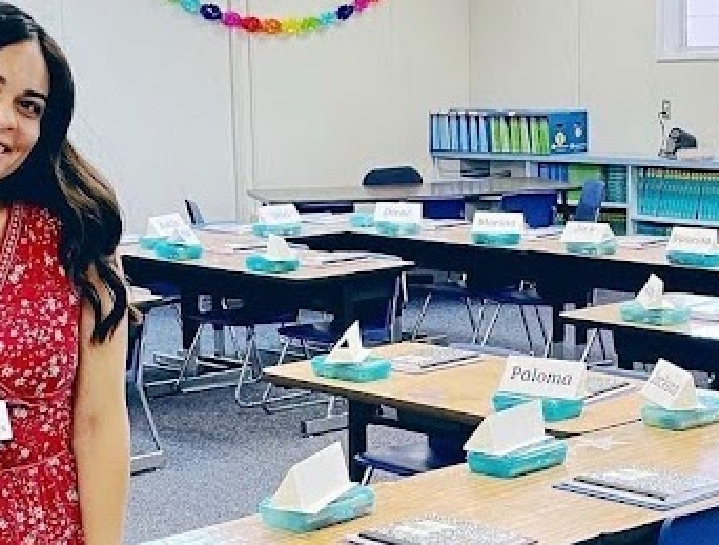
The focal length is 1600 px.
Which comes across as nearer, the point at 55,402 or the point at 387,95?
the point at 55,402

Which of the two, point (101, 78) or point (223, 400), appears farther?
point (101, 78)

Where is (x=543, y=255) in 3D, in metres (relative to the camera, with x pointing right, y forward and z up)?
(0.89, 7.69, 0.08)

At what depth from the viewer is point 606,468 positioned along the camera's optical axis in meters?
3.69

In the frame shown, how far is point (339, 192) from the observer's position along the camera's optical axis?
10.3 metres

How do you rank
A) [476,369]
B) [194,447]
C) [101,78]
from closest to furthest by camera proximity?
[476,369]
[194,447]
[101,78]

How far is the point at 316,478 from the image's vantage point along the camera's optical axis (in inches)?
128

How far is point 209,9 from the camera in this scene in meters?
10.6

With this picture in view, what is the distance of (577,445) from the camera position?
3.95m

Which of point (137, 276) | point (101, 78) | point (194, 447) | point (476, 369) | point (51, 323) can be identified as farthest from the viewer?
point (101, 78)

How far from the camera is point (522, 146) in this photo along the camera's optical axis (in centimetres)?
1105

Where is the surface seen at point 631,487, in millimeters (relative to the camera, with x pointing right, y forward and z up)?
(595, 3456, -469)

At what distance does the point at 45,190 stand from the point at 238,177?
8.90 meters

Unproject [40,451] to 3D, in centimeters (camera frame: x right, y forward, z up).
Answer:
(-40, 204, -23)

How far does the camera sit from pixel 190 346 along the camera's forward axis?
839 cm

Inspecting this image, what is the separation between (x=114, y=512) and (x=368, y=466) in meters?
2.83

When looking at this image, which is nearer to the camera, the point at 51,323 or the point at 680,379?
the point at 51,323

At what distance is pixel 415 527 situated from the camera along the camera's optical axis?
3.18 m

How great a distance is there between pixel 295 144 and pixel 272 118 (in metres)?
0.27

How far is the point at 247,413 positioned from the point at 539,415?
149 inches

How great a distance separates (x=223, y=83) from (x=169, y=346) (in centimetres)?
235

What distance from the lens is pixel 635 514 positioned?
3302 millimetres

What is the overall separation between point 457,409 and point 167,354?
4.72 meters
